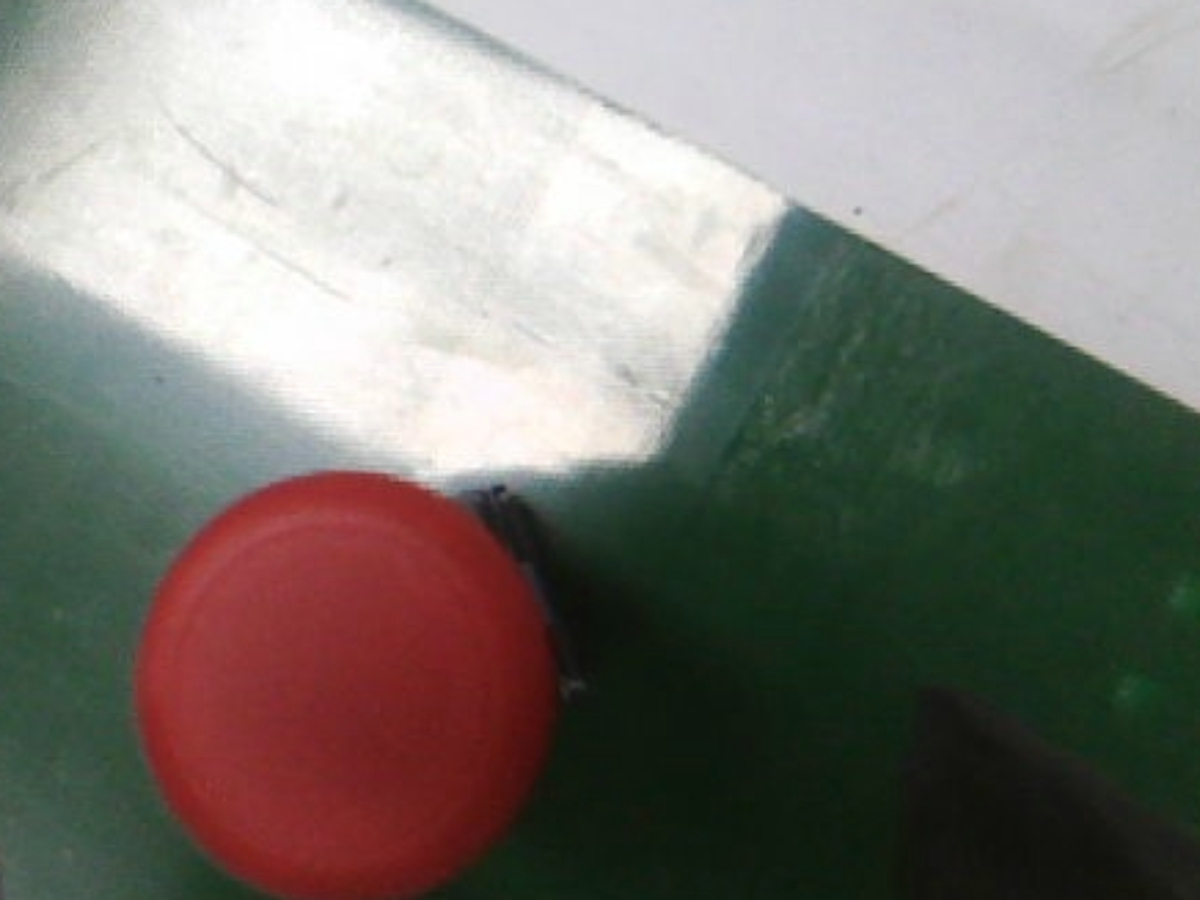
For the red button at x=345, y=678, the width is 3.9 centimetres.
